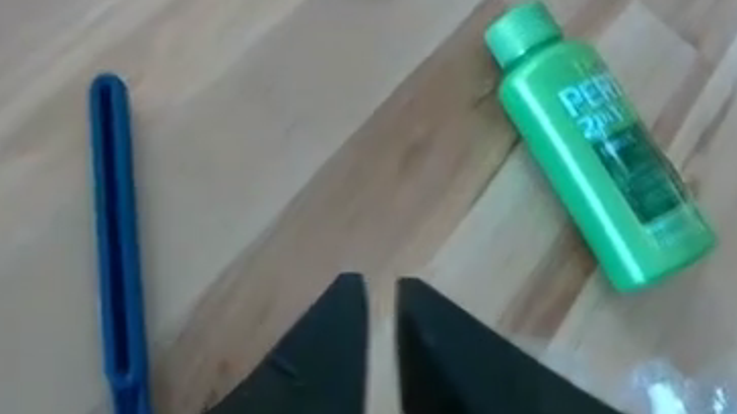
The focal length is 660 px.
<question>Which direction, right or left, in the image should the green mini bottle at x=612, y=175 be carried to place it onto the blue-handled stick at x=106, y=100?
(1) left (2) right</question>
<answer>1</answer>
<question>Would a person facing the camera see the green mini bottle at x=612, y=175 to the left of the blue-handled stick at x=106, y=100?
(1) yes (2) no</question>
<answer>1</answer>
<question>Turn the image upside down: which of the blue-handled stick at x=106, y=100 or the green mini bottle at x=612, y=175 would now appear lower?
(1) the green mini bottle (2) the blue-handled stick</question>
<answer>2</answer>
